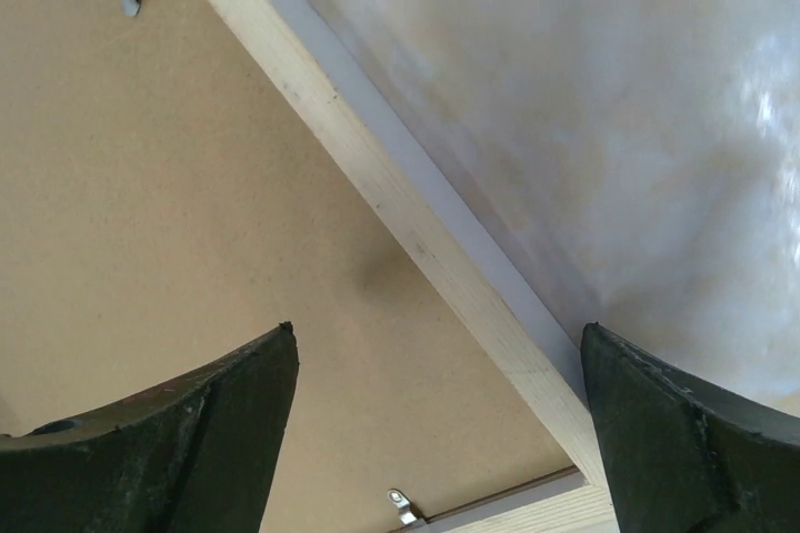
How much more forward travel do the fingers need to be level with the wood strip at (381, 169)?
33 millimetres

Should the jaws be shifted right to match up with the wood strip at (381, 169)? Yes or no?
no

